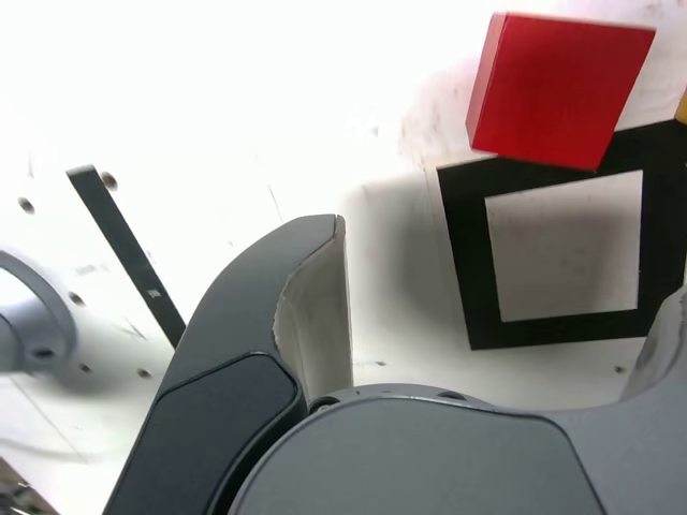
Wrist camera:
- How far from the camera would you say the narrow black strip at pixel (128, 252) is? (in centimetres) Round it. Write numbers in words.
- twenty-four centimetres
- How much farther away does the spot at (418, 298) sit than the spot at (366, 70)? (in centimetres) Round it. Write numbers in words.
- five centimetres
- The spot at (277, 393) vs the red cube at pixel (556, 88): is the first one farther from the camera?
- no
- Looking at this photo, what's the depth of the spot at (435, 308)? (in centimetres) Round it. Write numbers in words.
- twenty-two centimetres
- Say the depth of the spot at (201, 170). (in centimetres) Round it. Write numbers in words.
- twenty-one centimetres
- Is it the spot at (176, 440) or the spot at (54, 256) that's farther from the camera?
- the spot at (54, 256)
